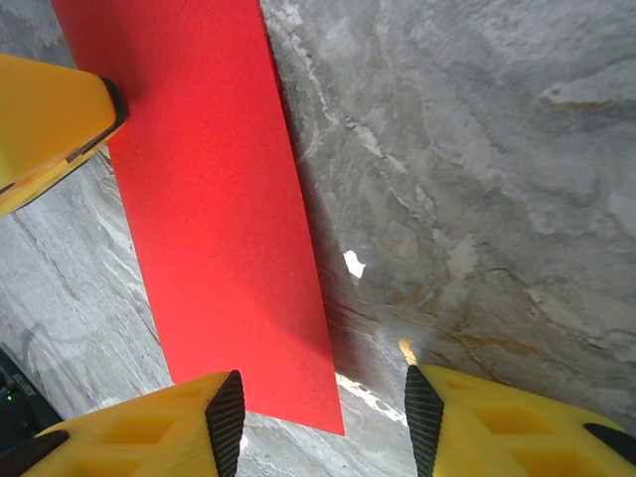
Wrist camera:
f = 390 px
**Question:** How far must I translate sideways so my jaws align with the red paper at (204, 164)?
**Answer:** Left by 3.7 cm

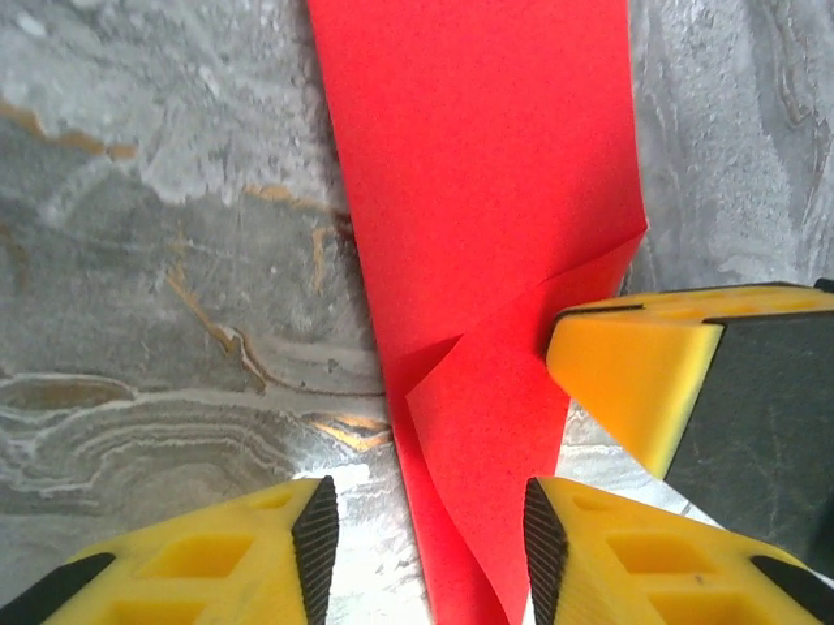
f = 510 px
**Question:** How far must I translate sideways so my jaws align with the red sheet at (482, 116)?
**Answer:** Right by 1.1 cm

